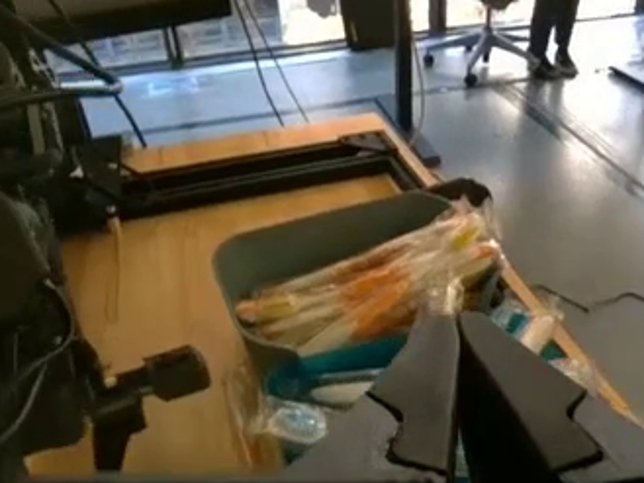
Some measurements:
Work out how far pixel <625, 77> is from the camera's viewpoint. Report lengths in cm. 319.3 centimetres
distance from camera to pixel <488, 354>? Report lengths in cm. 8.4 centimetres
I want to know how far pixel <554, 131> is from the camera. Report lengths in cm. 276.0 centimetres
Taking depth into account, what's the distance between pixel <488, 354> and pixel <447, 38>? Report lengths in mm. 3590 millimetres
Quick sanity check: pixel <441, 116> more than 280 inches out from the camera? no
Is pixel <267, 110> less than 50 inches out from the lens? no
